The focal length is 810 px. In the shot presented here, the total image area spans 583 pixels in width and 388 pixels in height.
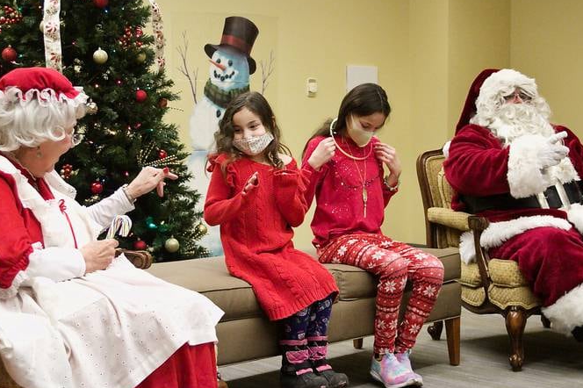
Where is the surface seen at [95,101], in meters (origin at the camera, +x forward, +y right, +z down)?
(3.60, -0.87, -0.41)

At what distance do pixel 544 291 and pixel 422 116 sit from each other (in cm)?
366

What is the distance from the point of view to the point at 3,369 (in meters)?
1.93

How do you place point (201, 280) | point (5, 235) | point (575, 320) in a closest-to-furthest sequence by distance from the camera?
point (5, 235), point (201, 280), point (575, 320)

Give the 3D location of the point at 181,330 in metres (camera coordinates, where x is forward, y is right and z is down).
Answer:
(2.12, -0.29, 0.36)

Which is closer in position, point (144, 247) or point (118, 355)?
point (118, 355)

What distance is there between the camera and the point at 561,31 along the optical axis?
644cm

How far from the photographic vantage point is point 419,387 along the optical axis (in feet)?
10.4

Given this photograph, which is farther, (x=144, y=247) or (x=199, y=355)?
(x=144, y=247)

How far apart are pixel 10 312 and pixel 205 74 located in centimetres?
386

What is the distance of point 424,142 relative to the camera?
6.90 metres

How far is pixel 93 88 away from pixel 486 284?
1956 millimetres

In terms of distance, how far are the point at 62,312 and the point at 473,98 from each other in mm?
2655

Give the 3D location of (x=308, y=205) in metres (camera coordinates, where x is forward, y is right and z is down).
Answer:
(3.06, 0.06, 0.04)

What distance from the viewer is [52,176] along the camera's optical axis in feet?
7.84

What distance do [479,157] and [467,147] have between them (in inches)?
5.4

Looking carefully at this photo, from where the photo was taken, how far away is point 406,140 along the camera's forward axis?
276 inches

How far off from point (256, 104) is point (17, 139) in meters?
1.01

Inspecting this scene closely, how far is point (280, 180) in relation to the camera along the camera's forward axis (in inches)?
115

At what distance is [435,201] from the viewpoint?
4.13 metres

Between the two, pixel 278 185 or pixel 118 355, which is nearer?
pixel 118 355

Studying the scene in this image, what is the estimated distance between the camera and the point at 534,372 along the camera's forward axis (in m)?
3.41

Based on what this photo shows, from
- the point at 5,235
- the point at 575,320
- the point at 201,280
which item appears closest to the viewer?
the point at 5,235
